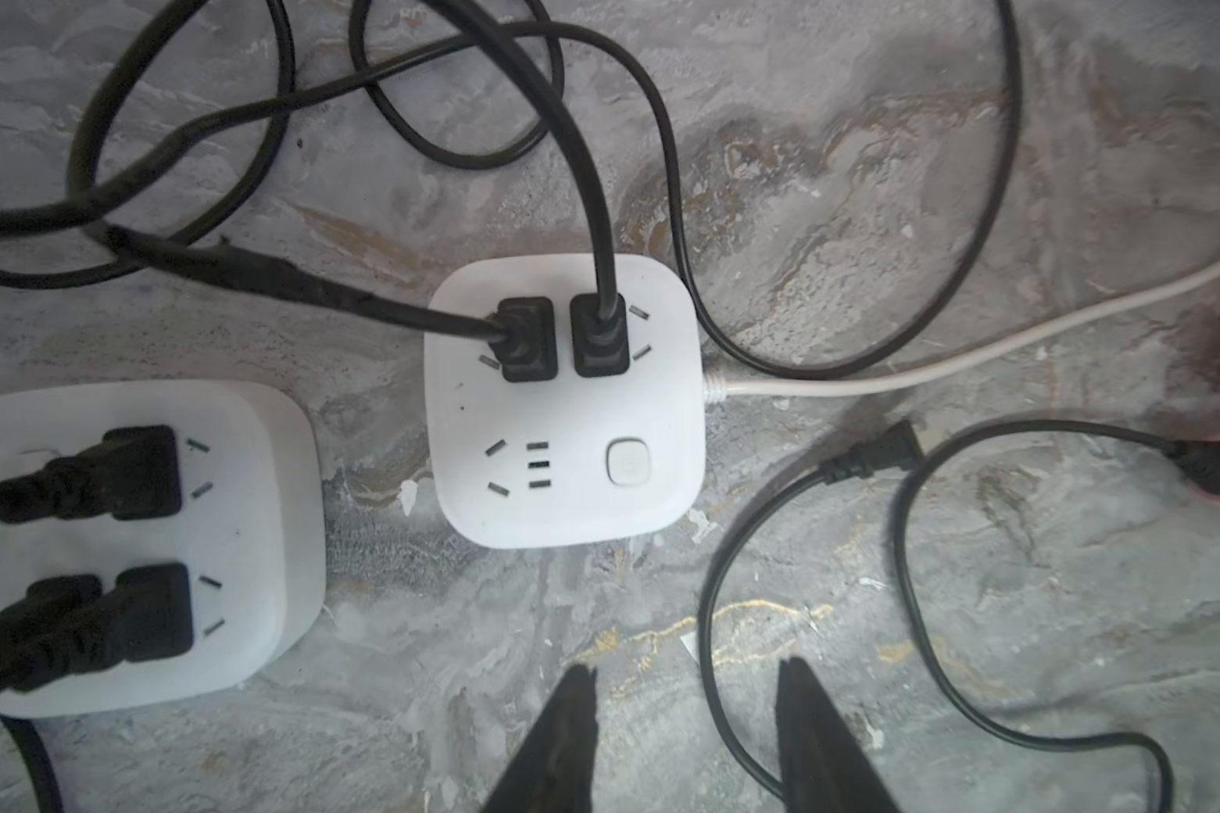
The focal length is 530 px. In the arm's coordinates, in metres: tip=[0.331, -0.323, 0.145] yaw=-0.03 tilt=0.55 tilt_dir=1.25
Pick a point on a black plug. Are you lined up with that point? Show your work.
Black plug: pixel (119, 478)
Where the gripper would land: (635, 532)
Gap right in the picture ≈ -0.152 m
Gap up in the picture ≈ 0.029 m
Picture right, in the arm's axes = (cos(yaw), sin(yaw)) = (cos(-0.03), sin(-0.03)) = (1.000, -0.030)
Picture up, in the arm's axes = (-sin(yaw), cos(yaw)) = (0.030, 1.000)
Move = gap right × picture right + gap up × picture up = -0.152 × (1.000, -0.030) + 0.029 × (0.030, 1.000) = (-0.151, 0.034) m
New position = tip + move = (0.331, -0.323) + (-0.151, 0.034) = (0.180, -0.289) m
Distance to move = √((-0.151)² + 0.034²) = 0.155 m
Lined up (within 0.02 m)? 0.155 ≥ 0.02, so no
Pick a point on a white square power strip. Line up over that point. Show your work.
White square power strip: pixel (567, 461)
Where the gripper would land: (635, 532)
Gap right in the picture ≈ -0.026 m
Gap up in the picture ≈ 0.030 m
Picture right, in the arm's axes = (cos(yaw), sin(yaw)) = (cos(-0.03), sin(-0.03)) = (1.000, -0.030)
Picture up, in the arm's axes = (-sin(yaw), cos(yaw)) = (0.030, 1.000)
Move = gap right × picture right + gap up × picture up = -0.026 × (1.000, -0.030) + 0.030 × (0.030, 1.000) = (-0.025, 0.031) m
New position = tip + move = (0.331, -0.323) + (-0.025, 0.031) = (0.306, -0.292) m
Distance to move = √((-0.025)² + 0.031²) = 0.040 m
Lined up before moving (within 0.02 m)? 0.040 ≥ 0.02, so no
